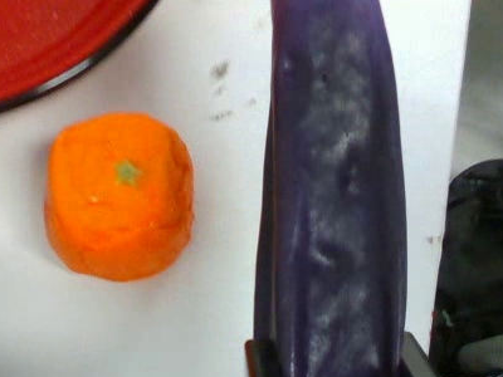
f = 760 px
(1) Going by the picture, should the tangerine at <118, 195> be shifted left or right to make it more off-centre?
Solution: left
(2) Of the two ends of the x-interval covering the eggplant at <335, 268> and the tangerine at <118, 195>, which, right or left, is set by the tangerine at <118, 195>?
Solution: left
